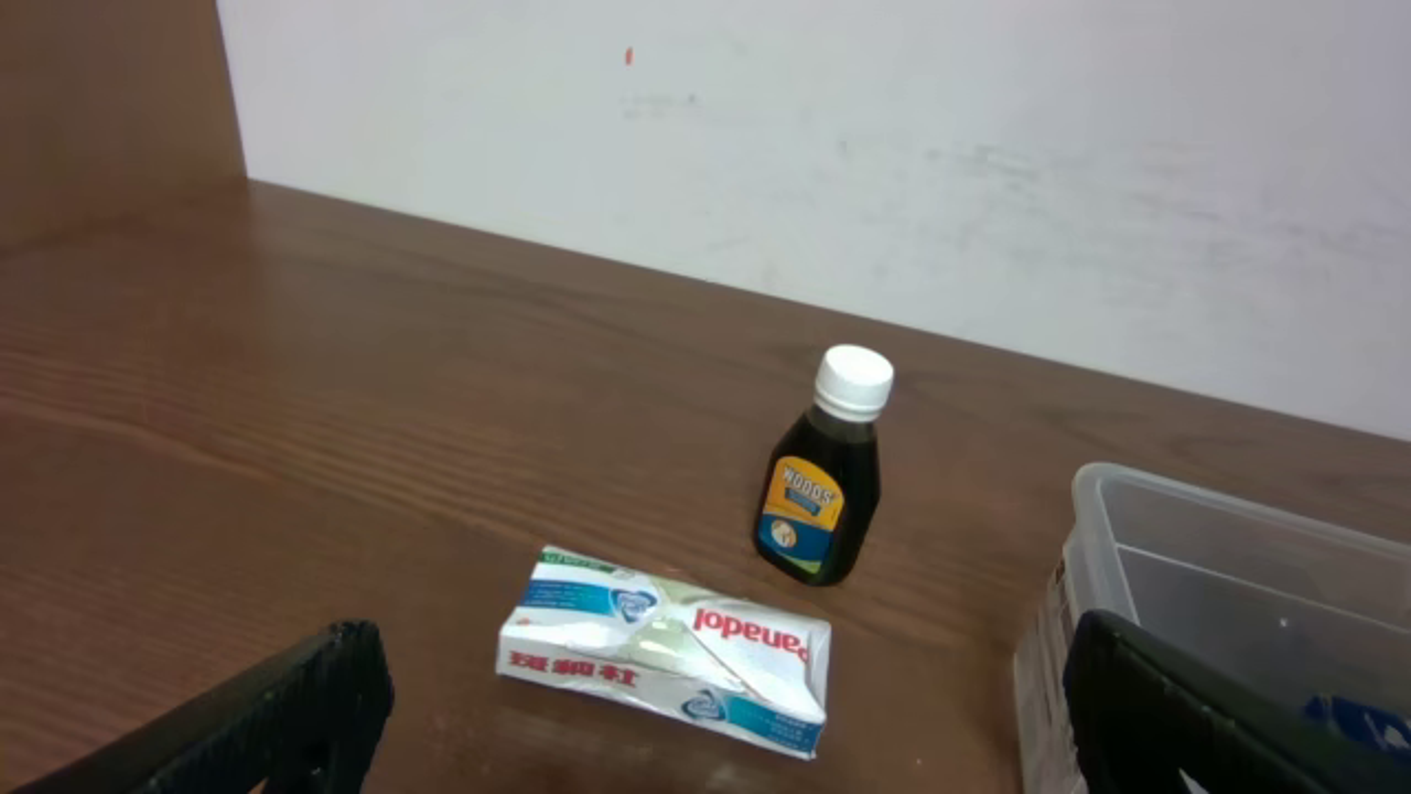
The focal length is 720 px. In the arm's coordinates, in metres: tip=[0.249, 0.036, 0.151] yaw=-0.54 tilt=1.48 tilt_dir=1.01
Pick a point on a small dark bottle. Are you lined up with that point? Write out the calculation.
Small dark bottle: at (821, 497)
Where the gripper would land if it went straight down: below the picture
Error right in the picture ≈ 0.070 m
Error up in the picture ≈ 0.182 m
Picture right, in the arm's axes = (cos(yaw), sin(yaw)) = (cos(-0.54), sin(-0.54)) = (0.858, -0.514)
Picture up, in the arm's axes = (-sin(yaw), cos(yaw)) = (0.514, 0.858)
Move = error right × picture right + error up × picture up = 0.070 × (0.858, -0.514) + 0.182 × (0.514, 0.858) = (0.154, 0.120) m
New position = tip + move = (0.249, 0.036) + (0.154, 0.120) = (0.403, 0.156) m
Distance to move = √(0.154² + 0.120²) = 0.195 m
Lined up (within 0.02 m)? 0.195 ≥ 0.02, so no
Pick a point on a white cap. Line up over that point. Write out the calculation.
White cap: at (849, 387)
Where the gripper would land if it went straight down: below the picture
Error right in the picture ≈ 0.068 m
Error up in the picture ≈ 0.186 m
Picture right, in the arm's axes = (cos(yaw), sin(yaw)) = (cos(-0.54), sin(-0.54)) = (0.858, -0.514)
Picture up, in the arm's axes = (-sin(yaw), cos(yaw)) = (0.514, 0.858)
Move = error right × picture right + error up × picture up = 0.068 × (0.858, -0.514) + 0.186 × (0.514, 0.858) = (0.154, 0.125) m
New position = tip + move = (0.249, 0.036) + (0.154, 0.125) = (0.403, 0.161) m
Distance to move = √(0.154² + 0.125²) = 0.198 m
Lined up to begin with (within 0.02 m)? 0.198 ≥ 0.02, so no
